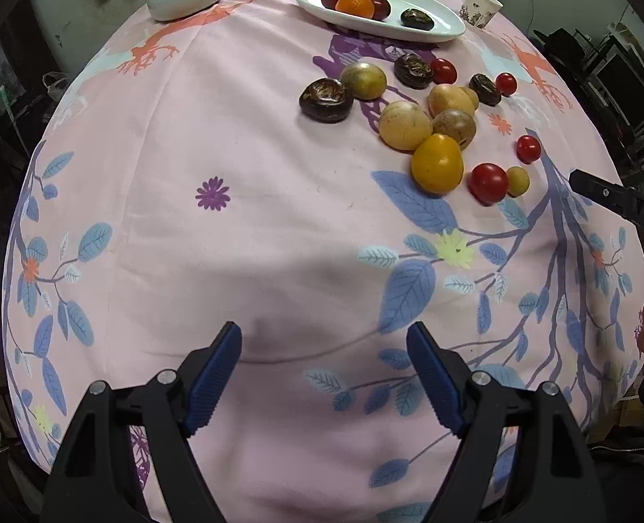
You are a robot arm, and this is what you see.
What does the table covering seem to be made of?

It seems to be made of fabric.

Work out how far the yellow tomato at x=437, y=163 is from point x=167, y=132. Report lengths in inches. A rough figure will do. Number only.

8

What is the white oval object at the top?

It is a plate with a few fruits or vegetables on it.

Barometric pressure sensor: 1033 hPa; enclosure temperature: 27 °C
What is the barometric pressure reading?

The barometric pressure reading is 1033 hPa.

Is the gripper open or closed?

Open.

